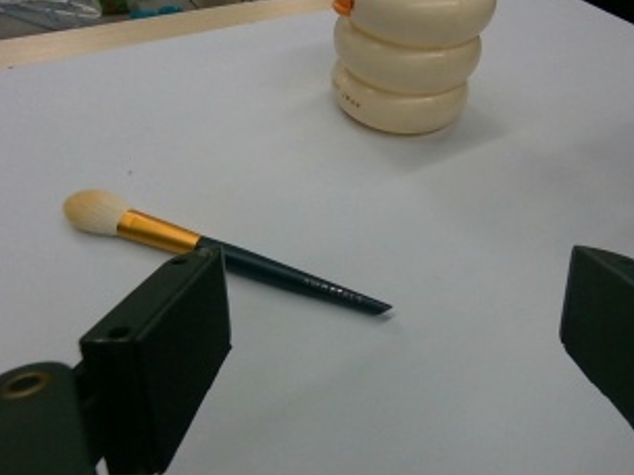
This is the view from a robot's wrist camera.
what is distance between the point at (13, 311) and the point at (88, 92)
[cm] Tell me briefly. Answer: Straight line: 18.8 cm.
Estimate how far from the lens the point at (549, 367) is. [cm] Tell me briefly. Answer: Estimated at 20.7 cm.
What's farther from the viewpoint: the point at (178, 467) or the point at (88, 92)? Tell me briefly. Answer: Looks like the point at (88, 92).
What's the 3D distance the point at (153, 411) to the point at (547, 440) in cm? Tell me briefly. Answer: That's roughly 17.9 cm.
